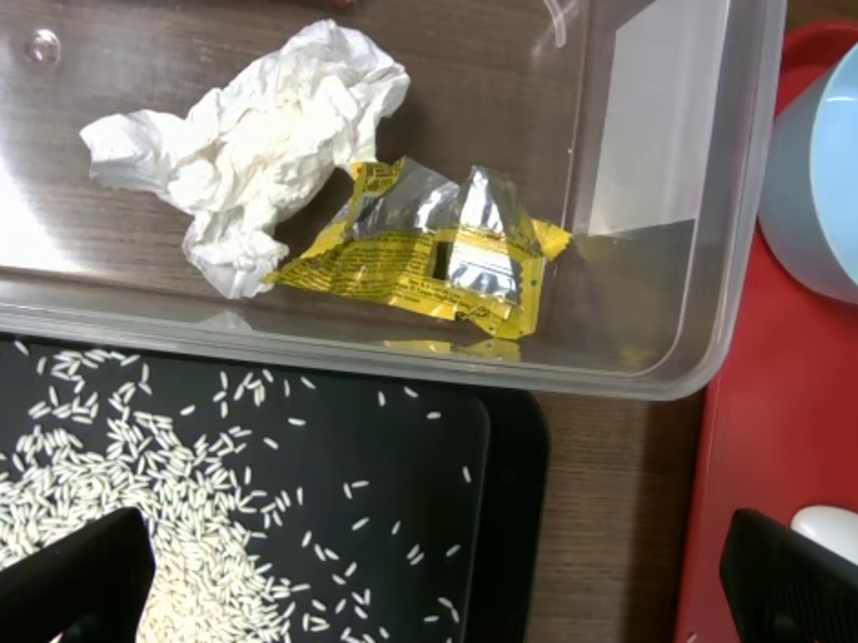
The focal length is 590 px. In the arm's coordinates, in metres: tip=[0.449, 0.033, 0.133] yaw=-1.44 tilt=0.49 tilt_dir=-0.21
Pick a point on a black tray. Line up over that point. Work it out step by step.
Black tray: pixel (374, 443)
Where the gripper would land: (376, 418)
Offset right in the image ~ 0.000 m
Offset up in the image ~ -0.010 m
Image right, in the arm's axes = (cos(yaw), sin(yaw)) = (cos(-1.44), sin(-1.44)) = (0.130, -0.991)
Image up, in the arm's axes = (-sin(yaw), cos(yaw)) = (0.991, 0.130)
Move = offset right * image right + offset up * image up = 0.000 * (0.130, -0.991) + (-0.010) * (0.991, 0.130) = (-0.010, -0.001) m
Target = tip + move = (0.449, 0.033) + (-0.010, -0.001) = (0.439, 0.032) m
Length of the move = sqrt((-0.010)**2 + (-0.001)**2) = 0.010 m
Lined up before the move (within 0.02 m)? 0.010 < 0.02, so yes
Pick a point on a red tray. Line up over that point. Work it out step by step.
Red tray: pixel (827, 434)
Where the gripper would land: (376, 418)
Offset right in the image ~ 0.212 m
Offset up in the image ~ -0.012 m
Image right, in the arm's axes = (cos(yaw), sin(yaw)) = (cos(-1.44), sin(-1.44)) = (0.130, -0.991)
Image up, in the arm's axes = (-sin(yaw), cos(yaw)) = (0.991, 0.130)
Move = offset right * image right + offset up * image up = 0.212 * (0.130, -0.991) + (-0.012) * (0.991, 0.130) = (0.016, -0.212) m
Target = tip + move = (0.449, 0.033) + (0.016, -0.212) = (0.465, -0.179) m
Length of the move = sqrt(0.016**2 + (-0.212)**2) = 0.213 m
Lined up before the move (within 0.02 m)? 0.213 >= 0.02, so no
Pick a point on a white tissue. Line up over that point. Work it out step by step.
White tissue: pixel (235, 163)
Where the gripper would land: (376, 418)
Offset right in the image ~ -0.049 m
Offset up in the image ~ 0.088 m
Image right, in the arm's axes = (cos(yaw), sin(yaw)) = (cos(-1.44), sin(-1.44)) = (0.130, -0.991)
Image up, in the arm's axes = (-sin(yaw), cos(yaw)) = (0.991, 0.130)
Move = offset right * image right + offset up * image up = -0.049 * (0.130, -0.991) + 0.088 * (0.991, 0.130) = (0.081, 0.060) m
Target = tip + move = (0.449, 0.033) + (0.081, 0.060) = (0.530, 0.093) m
Length of the move = sqrt(0.081**2 + 0.060**2) = 0.101 m
Lined up before the move (within 0.02 m)? 0.101 >= 0.02, so no
